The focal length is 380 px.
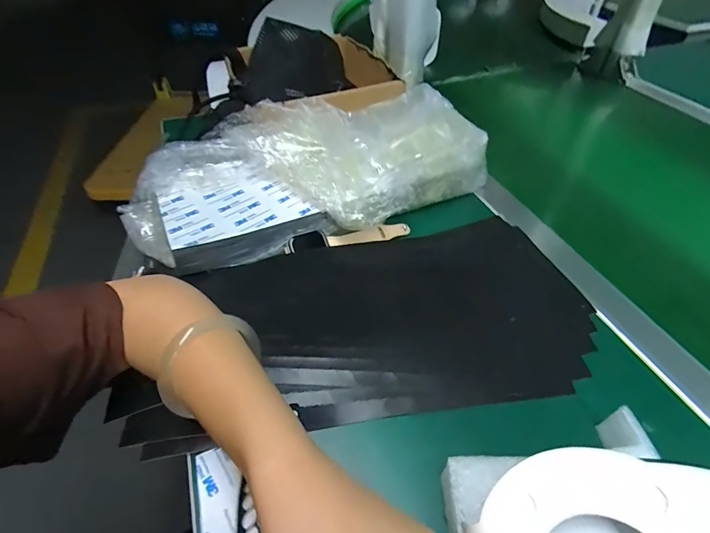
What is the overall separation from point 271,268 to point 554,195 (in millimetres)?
872

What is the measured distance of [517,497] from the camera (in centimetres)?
14.4

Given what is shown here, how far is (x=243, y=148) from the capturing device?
0.419 meters

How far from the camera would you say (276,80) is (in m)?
0.483

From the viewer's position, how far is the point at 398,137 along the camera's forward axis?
0.441 m

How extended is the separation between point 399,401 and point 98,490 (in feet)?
1.816

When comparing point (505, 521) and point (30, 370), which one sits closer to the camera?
point (505, 521)

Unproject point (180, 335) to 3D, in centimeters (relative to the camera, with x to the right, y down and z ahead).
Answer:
(-9.9, 3.9, 21.8)

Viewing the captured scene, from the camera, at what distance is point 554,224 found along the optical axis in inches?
40.22

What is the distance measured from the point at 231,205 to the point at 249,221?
0.032 meters

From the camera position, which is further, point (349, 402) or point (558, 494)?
point (349, 402)

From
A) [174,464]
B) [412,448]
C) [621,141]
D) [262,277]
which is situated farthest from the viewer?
[621,141]

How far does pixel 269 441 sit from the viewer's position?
169mm

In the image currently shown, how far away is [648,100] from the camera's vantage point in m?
0.732

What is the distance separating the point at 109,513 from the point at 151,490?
0.190 feet

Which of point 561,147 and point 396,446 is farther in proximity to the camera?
point 561,147

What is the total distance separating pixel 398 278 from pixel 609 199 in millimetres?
793

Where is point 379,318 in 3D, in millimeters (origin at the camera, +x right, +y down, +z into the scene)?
(23, 51, 376)

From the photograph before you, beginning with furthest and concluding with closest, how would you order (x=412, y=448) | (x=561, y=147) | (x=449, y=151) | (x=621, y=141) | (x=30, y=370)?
1. (x=561, y=147)
2. (x=621, y=141)
3. (x=449, y=151)
4. (x=412, y=448)
5. (x=30, y=370)

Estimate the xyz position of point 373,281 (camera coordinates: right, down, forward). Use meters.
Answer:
(0.018, 0.015, 0.381)

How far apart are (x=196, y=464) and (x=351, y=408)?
10.9 centimetres

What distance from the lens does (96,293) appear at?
251 millimetres

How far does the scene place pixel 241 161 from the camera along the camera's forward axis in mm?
427
